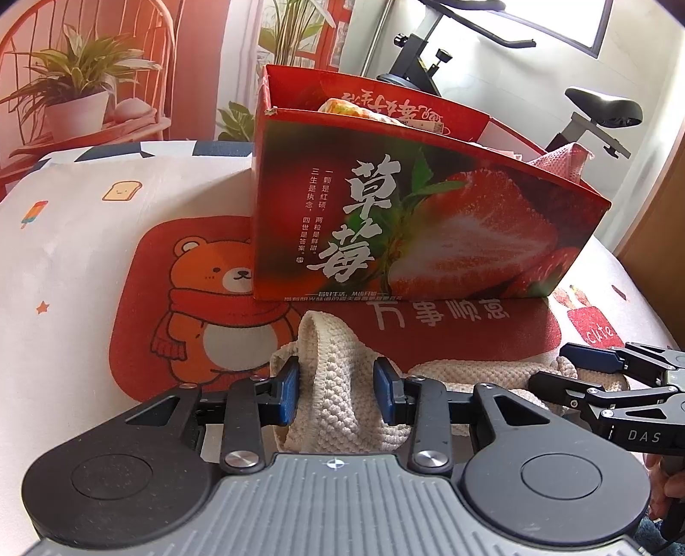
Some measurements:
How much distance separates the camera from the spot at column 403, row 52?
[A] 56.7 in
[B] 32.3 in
B
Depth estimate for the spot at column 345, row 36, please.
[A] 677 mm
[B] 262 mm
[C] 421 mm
A
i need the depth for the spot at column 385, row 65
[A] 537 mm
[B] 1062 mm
B
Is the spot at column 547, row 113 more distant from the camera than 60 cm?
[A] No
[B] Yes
B
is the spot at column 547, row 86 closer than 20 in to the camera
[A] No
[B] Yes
A
